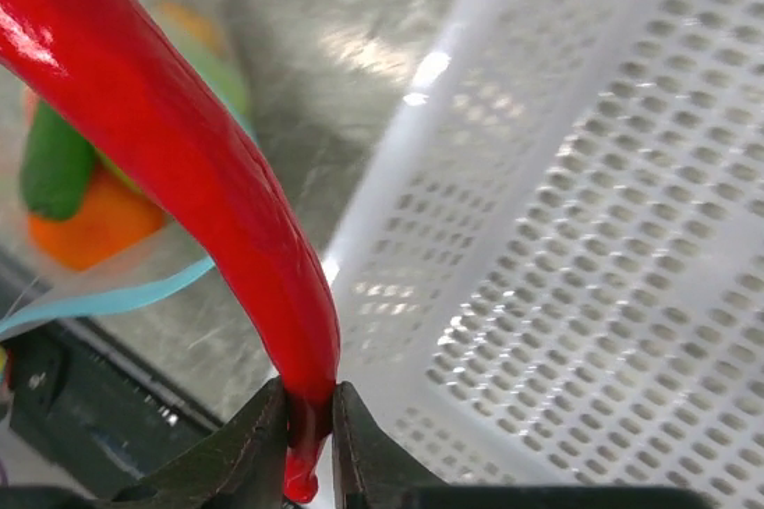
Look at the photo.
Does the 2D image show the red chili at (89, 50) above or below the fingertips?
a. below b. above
b. above
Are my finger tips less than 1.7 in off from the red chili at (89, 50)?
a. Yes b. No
b. No
